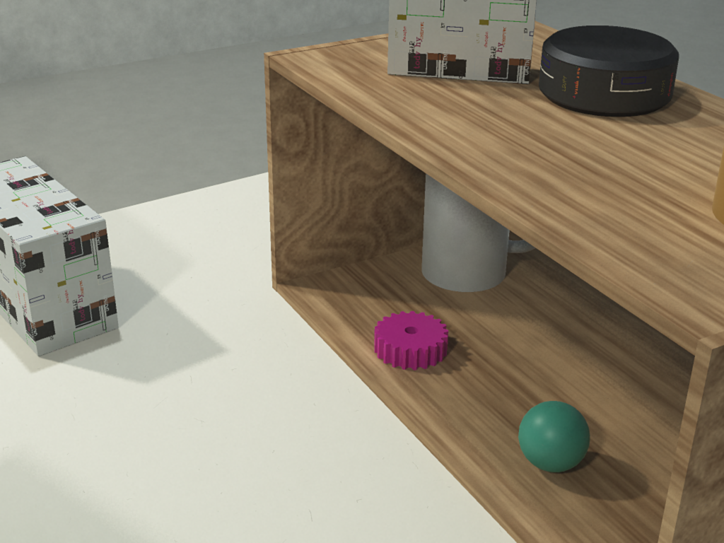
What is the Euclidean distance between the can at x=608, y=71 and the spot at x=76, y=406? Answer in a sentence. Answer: They're about 40.7 cm apart.
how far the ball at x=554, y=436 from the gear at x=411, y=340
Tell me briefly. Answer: Roughly 15.2 cm.
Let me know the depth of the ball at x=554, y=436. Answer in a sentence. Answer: I'd say 62.0 cm.
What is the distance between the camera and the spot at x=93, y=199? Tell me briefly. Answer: Around 301.6 cm.
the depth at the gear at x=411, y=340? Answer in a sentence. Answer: The camera is 74.1 cm from the gear at x=411, y=340.
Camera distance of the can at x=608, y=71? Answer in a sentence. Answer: The depth is 63.6 cm.
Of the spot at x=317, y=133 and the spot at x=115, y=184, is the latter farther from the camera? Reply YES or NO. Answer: YES.
